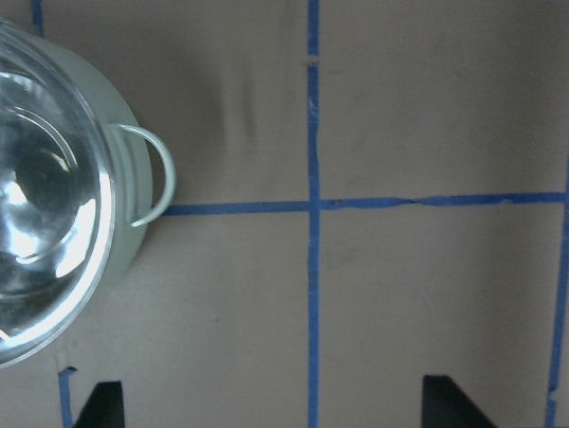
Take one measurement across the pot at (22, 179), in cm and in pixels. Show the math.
Physical size ≈ 21.0 cm
Edge pixels: (33, 35), (33, 351)
Size in pixels = 351 - 35 = 316 px
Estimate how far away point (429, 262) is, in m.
0.46
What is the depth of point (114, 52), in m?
0.43
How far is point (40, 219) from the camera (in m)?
0.41
